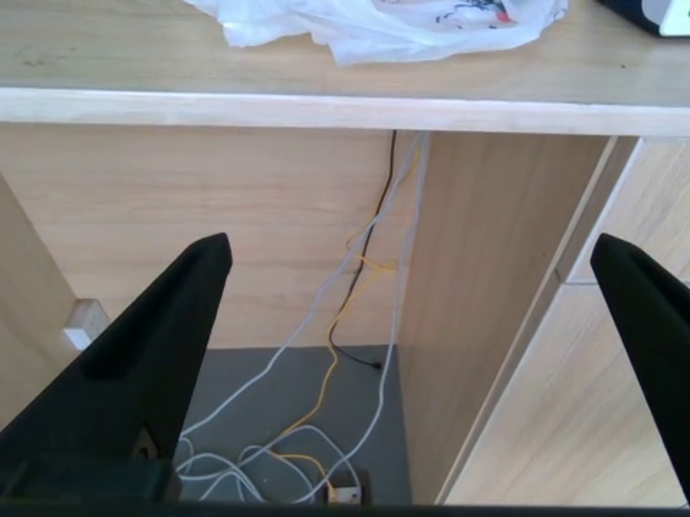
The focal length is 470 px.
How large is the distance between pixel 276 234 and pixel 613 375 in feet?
2.237

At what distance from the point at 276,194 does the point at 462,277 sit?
41.8cm

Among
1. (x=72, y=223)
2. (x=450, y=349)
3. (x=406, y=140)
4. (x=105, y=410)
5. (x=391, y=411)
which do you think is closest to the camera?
(x=105, y=410)

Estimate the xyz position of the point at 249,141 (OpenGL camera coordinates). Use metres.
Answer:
(-0.163, 0.198, -0.824)

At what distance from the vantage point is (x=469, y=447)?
1.953ft

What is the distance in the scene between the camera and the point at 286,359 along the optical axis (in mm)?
1216

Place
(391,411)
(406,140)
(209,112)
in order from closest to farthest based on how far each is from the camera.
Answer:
(209,112) < (406,140) < (391,411)

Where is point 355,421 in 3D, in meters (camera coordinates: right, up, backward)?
(0.024, -0.389, -1.115)

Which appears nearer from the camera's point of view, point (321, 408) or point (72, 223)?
point (72, 223)

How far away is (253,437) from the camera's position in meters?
1.096

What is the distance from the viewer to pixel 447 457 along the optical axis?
706mm

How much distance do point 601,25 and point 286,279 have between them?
84.5 centimetres

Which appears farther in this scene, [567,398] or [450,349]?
[450,349]

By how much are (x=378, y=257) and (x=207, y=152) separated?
15.40 inches

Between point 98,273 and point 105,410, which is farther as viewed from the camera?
point 98,273

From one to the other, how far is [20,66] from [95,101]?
55 mm

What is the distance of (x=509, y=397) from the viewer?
486 millimetres

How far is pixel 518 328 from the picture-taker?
0.441 metres

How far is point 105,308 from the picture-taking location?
3.767 feet

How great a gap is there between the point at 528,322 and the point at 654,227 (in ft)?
0.538

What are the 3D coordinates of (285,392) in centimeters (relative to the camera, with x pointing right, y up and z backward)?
(-14.6, -33.0, -116.1)

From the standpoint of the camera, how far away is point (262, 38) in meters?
0.275

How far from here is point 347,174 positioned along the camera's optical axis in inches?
33.83
